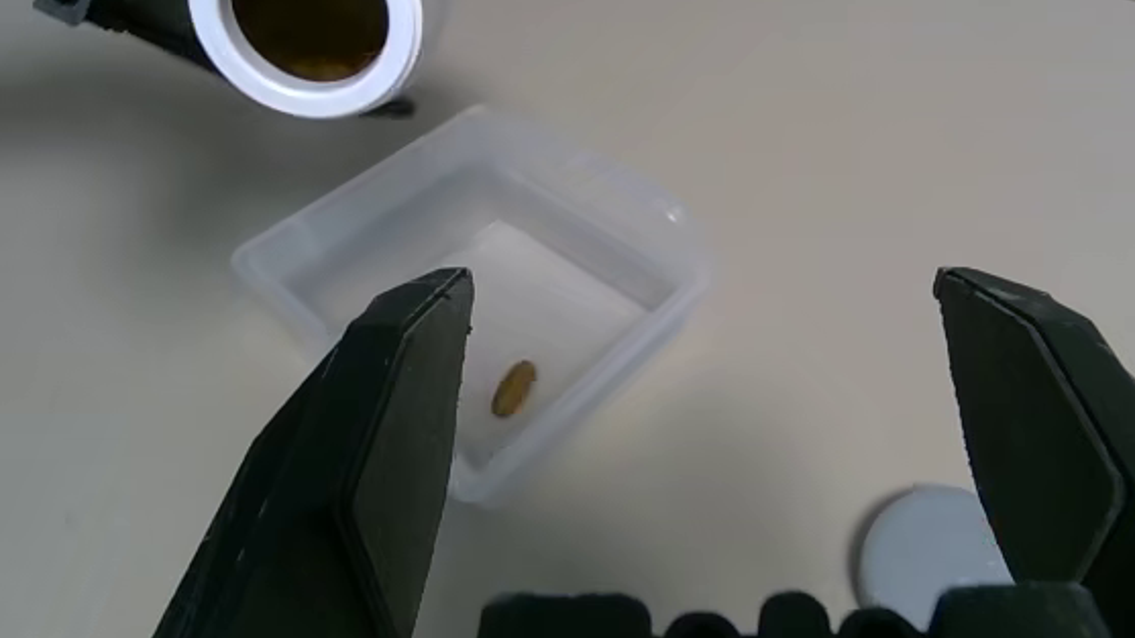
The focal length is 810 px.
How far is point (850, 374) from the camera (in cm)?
24.3
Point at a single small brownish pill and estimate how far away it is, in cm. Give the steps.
Pixel: (516, 384)
Endpoints: (500, 417), (528, 361)
Apparent size = √((528 − 500)² + (417 − 361)²) = 63 px
Actual size ≈ 1.9 cm
Depth = focal length × actual size ÷ apparent size = 810 × 1.9 ÷ 63 = 24.4 cm
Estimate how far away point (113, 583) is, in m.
0.20
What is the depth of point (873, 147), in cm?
31.9
